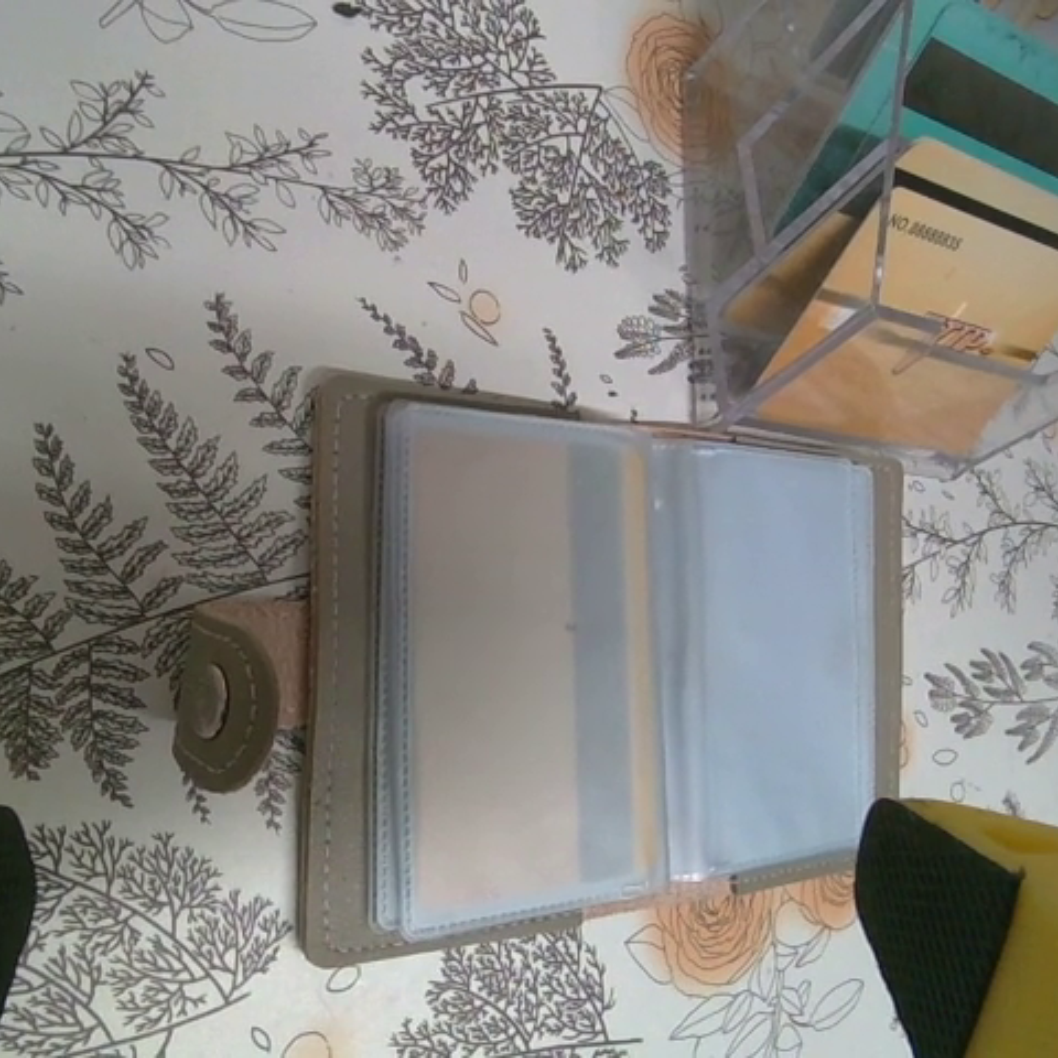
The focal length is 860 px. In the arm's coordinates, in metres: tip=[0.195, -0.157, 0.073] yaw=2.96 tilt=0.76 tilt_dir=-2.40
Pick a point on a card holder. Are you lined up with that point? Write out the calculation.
Card holder: pixel (596, 686)
Going straight down, the gripper lands at: (262, 775)
Error right in the image: about 0.065 m
Error up in the image: about 0.014 m
Image right, in the arm's axes = (cos(yaw), sin(yaw)) = (cos(2.96), sin(2.96)) = (-0.984, 0.181)
Image up, in the arm's axes = (-sin(yaw), cos(yaw)) = (-0.181, -0.984)
Move = error right * image right + error up * image up = 0.065 * (-0.984, 0.181) + 0.014 * (-0.181, -0.984) = (-0.066, -0.002) m
New position = tip + move = (0.195, -0.157) + (-0.066, -0.002) = (0.129, -0.159) m
Length of the move = sqrt((-0.066)^2 + (-0.002)^2) = 0.066 m
Lined up (within 0.02 m)? 0.066 >= 0.02, so no
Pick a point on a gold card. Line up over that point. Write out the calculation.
Gold card: pixel (948, 289)
Going straight down, the gripper lands at: (262, 775)
Error right in the image: about 0.147 m
Error up in the image: about 0.101 m
Image right, in the arm's axes = (cos(yaw), sin(yaw)) = (cos(2.96), sin(2.96)) = (-0.984, 0.181)
Image up, in the arm's axes = (-sin(yaw), cos(yaw)) = (-0.181, -0.984)
Move = error right * image right + error up * image up = 0.147 * (-0.984, 0.181) + 0.101 * (-0.181, -0.984) = (-0.163, -0.073) m
New position = tip + move = (0.195, -0.157) + (-0.163, -0.073) = (0.032, -0.230) m
Length of the move = sqrt((-0.163)^2 + (-0.073)^2) = 0.179 m
Lined up before moving (within 0.02 m)? 0.179 >= 0.02, so no
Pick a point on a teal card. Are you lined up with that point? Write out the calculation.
Teal card: pixel (981, 45)
Going straight down, the gripper lands at: (262, 775)
Error right in the image: about 0.130 m
Error up in the image: about 0.143 m
Image right, in the arm's axes = (cos(yaw), sin(yaw)) = (cos(2.96), sin(2.96)) = (-0.984, 0.181)
Image up, in the arm's axes = (-sin(yaw), cos(yaw)) = (-0.181, -0.984)
Move = error right * image right + error up * image up = 0.130 * (-0.984, 0.181) + 0.143 * (-0.181, -0.984) = (-0.154, -0.117) m
New position = tip + move = (0.195, -0.157) + (-0.154, -0.117) = (0.041, -0.274) m
Length of the move = sqrt((-0.154)^2 + (-0.117)^2) = 0.193 m
Lined up (within 0.02 m)? 0.193 >= 0.02, so no
